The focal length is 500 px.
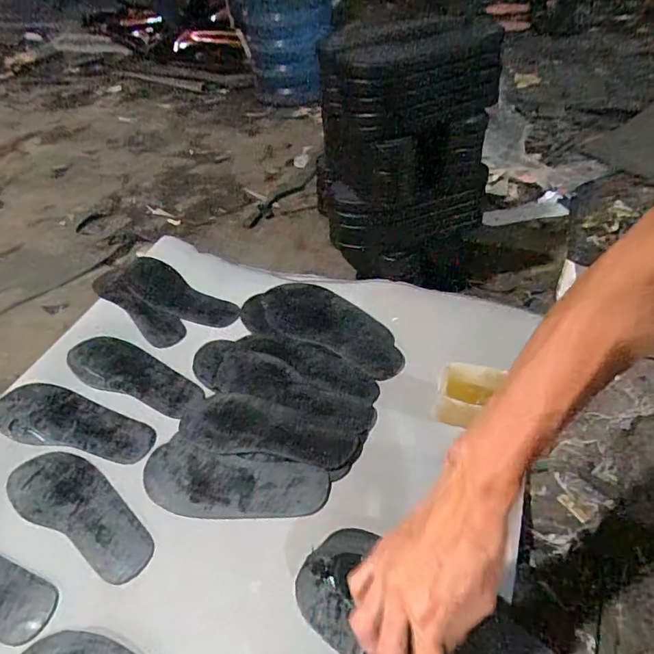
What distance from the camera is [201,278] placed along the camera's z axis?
88.5 cm

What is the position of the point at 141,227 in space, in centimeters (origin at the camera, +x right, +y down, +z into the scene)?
(-39.1, -21.1, 106.0)

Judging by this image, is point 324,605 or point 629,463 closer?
point 324,605

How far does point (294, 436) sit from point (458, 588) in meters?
0.33

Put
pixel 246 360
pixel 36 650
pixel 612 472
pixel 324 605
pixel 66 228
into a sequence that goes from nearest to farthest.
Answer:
pixel 324 605 → pixel 36 650 → pixel 612 472 → pixel 246 360 → pixel 66 228

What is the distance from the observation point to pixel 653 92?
125.5 cm

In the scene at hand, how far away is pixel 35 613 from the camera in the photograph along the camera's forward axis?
0.53 m

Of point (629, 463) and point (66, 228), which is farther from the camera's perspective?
point (66, 228)

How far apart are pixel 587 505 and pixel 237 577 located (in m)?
0.40

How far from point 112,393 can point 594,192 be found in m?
1.04

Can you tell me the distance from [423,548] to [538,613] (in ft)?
0.70

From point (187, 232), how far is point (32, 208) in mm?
332

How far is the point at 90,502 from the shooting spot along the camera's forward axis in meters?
0.61

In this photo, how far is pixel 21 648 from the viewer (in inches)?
19.90

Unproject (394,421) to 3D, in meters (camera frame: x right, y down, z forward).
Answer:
(0.089, 0.126, 0.664)

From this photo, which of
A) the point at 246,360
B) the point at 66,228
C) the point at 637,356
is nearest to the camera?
the point at 637,356

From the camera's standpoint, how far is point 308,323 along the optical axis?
2.609 feet

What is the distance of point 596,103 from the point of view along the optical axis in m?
1.22

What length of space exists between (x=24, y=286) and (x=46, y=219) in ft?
0.60

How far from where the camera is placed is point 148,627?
1.660 feet

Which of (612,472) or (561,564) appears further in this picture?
(612,472)

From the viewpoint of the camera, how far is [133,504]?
608mm

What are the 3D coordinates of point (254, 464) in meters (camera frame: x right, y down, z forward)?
(-0.088, 0.167, 0.609)
